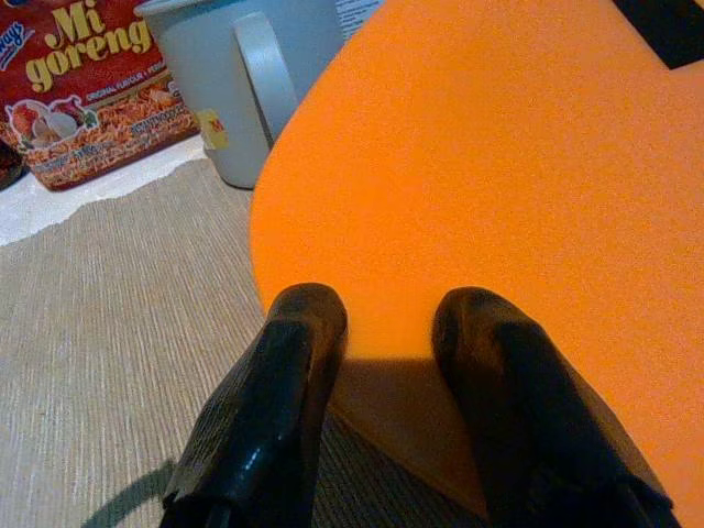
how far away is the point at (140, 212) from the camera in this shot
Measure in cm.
23.6 centimetres from the camera.
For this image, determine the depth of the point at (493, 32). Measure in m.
The camera is 0.150 metres from the point at (493, 32).
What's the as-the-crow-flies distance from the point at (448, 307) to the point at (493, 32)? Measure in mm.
Looks like 106 millimetres.
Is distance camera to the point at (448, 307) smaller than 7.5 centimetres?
No.
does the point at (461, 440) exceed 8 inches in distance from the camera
No.
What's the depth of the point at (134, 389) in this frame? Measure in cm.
Around 14.3 centimetres.
